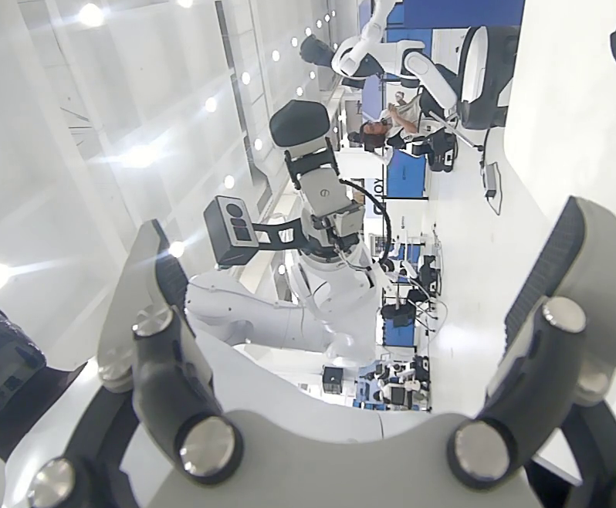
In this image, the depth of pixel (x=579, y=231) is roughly 0.08 m.
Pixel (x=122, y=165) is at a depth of 3.96 m.
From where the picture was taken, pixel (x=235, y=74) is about 5.31 m away.
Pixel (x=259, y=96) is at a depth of 5.79 m.
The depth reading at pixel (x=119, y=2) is 3.59 m.
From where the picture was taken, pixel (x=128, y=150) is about 4.00 m away.
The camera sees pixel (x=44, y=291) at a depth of 3.42 m.
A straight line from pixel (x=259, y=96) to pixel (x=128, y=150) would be 2.59 m long.
